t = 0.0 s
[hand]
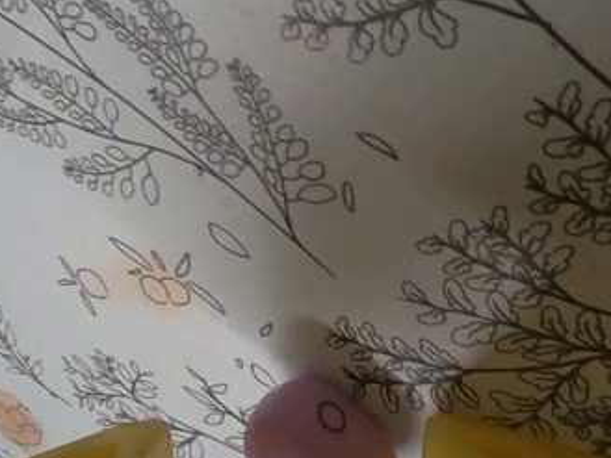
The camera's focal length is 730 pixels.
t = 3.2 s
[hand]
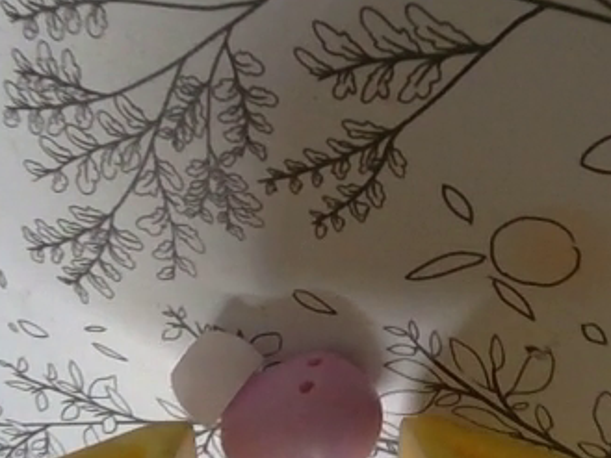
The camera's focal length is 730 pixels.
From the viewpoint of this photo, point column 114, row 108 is 3.4 inches away.
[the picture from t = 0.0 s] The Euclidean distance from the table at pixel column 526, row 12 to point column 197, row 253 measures 2.1 inches.
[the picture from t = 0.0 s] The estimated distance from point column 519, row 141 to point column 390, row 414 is 1.8 inches.
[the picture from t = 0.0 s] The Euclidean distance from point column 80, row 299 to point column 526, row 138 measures 3.1 inches.
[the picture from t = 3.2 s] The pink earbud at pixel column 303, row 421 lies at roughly 3.5 inches from the camera.
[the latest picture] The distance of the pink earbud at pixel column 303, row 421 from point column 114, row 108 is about 1.7 inches.
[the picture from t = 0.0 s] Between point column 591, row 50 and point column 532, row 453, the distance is 1.7 inches.
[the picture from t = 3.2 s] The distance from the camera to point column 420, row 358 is 3.5 inches.
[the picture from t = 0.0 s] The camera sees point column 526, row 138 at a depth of 2.7 inches.
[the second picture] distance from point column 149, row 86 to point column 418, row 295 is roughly 1.5 inches
